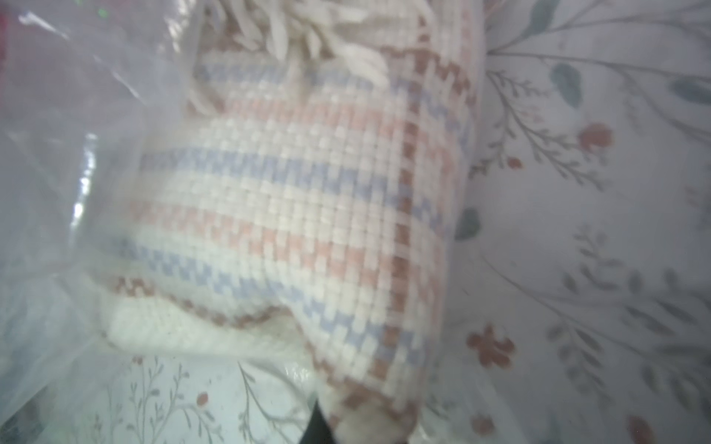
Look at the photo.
Q1. What distance separates the scarf near (293,214) from the camera, in centimeters? Roughly is fine.
A1. 6 cm

Q2. which of the spot at pixel (581,73) and the spot at pixel (206,168) does the camera see from farther away
A2. the spot at pixel (581,73)

Q3. What's the z-distance of the spot at pixel (570,206) from the camera, in centimeters? Roughly is fine.
A3. 10 cm

Q4. Find the real distance, not the image one, between the spot at pixel (581,73) and the scarf near (293,214). In centimeters, please. Roughly is fine.
A4. 14 cm

Q5. How far off is the spot at pixel (351,170) from whoever took this picture, in centimeters? Roughly is fine.
A5. 6 cm

Q6. Depth estimate for the spot at pixel (267,171), please. In centimeters, please. Roughly is fine.
A6. 7 cm

